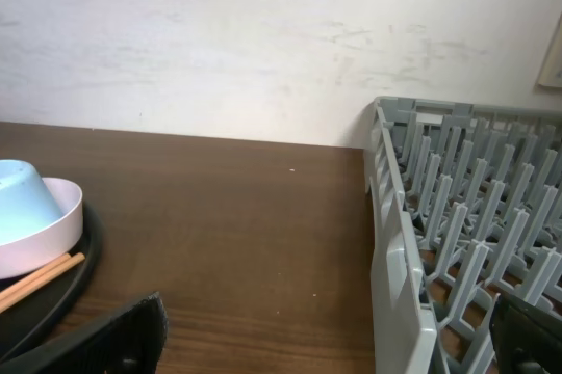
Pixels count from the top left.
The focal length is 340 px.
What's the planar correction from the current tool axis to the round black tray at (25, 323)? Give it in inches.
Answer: Left: 9.6 in; down: 5.7 in
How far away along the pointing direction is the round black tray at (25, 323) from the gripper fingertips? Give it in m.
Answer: 0.127 m
